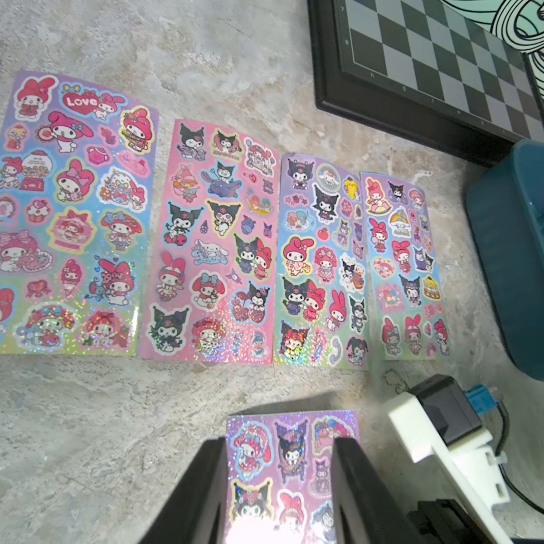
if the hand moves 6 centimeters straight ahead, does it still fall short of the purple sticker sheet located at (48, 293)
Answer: yes
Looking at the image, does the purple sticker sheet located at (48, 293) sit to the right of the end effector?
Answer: no
